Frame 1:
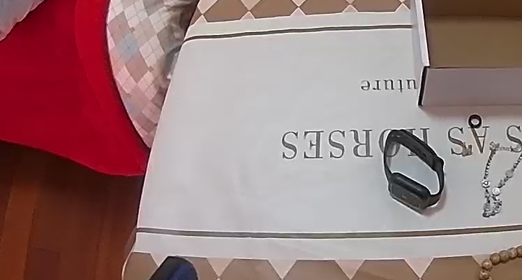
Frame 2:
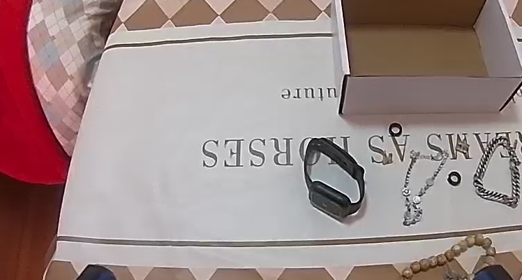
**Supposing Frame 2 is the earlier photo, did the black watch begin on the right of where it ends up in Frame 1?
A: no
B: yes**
A: no

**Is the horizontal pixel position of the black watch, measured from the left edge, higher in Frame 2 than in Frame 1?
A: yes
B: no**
B: no

